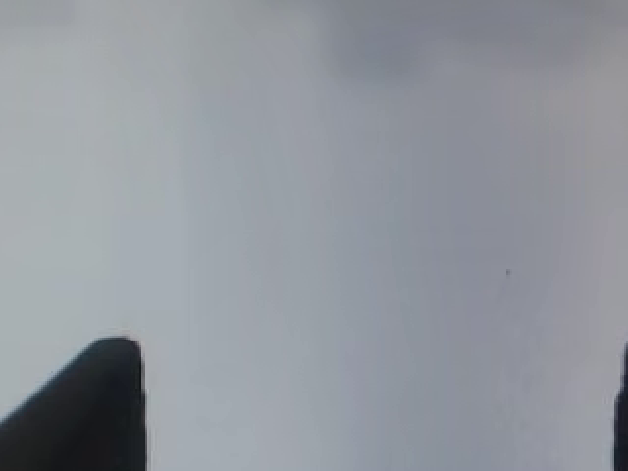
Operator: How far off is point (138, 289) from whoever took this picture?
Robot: Around 27.1cm.
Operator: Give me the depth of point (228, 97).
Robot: Maybe 26.7cm.
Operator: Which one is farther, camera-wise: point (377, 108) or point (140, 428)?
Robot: point (377, 108)
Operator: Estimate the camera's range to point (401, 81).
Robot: Its depth is about 27.4cm.
